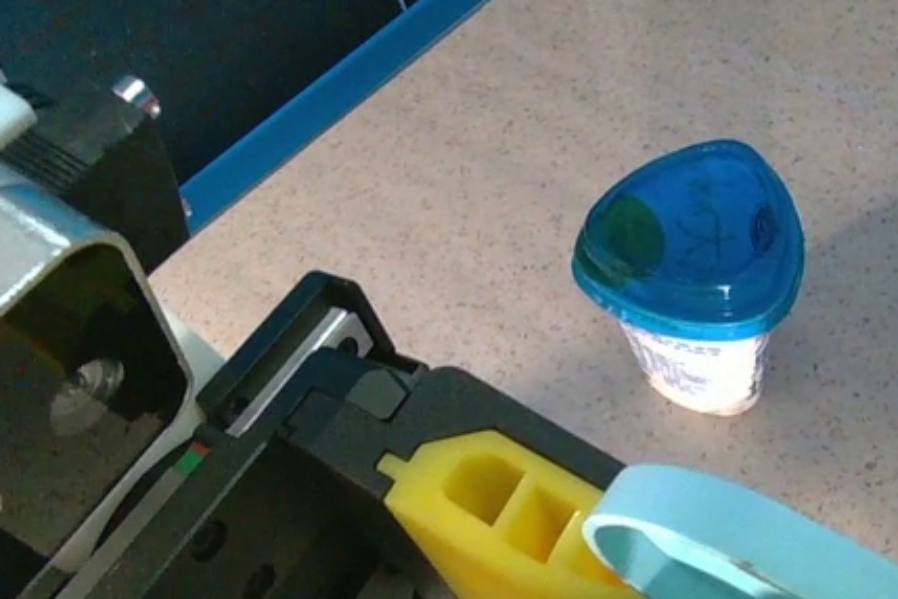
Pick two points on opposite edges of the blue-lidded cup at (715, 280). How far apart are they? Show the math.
Physical size ≈ 9.7 cm
Edge pixels: (634, 169), (767, 350)
Size in pixels = √((767 − 634)² + (350 − 169)²) = 225 px
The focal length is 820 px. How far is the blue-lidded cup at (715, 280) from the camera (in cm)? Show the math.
Depth = focal length × physical size ÷ size in pixels = 820 × 9.7 ÷ 225 = 35.4 cm
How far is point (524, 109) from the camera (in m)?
0.569
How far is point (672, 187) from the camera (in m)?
0.360
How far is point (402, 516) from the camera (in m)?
0.124
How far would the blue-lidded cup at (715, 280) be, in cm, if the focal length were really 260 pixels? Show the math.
Depth = focal length × physical size ÷ size in pixels = 260 × 9.7 ÷ 225 = 11.2 cm
